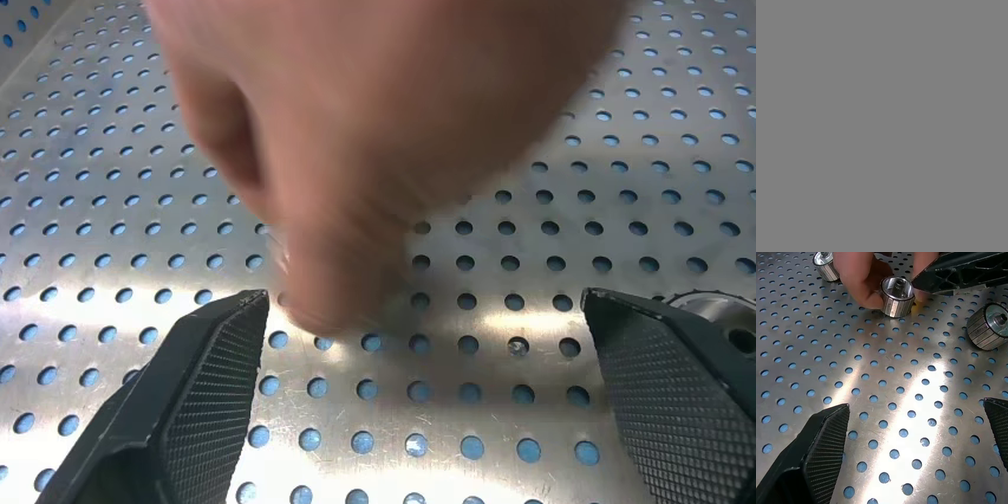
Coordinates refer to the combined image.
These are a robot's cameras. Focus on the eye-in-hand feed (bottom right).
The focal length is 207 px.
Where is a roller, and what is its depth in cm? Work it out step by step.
Position in the image: (897, 296)
Opposite edges: (895, 277), (899, 318)
Size in the image = sqrt((899 - 895)^2 + (318 - 277)^2) = 41 px
Actual size: about 3.9 cm
Distance from the camera = focal length * actual size / size in the image = 207 * 3.9 / 41 = 19.7 cm
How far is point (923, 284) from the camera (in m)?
0.155
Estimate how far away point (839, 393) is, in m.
0.166
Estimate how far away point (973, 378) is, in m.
0.176
